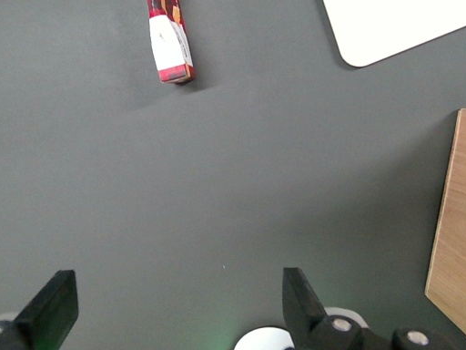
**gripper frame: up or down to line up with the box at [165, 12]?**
up

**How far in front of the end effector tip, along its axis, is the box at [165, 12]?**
0.387 m

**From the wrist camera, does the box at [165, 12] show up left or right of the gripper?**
left

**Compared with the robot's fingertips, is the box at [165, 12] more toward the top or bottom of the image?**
top

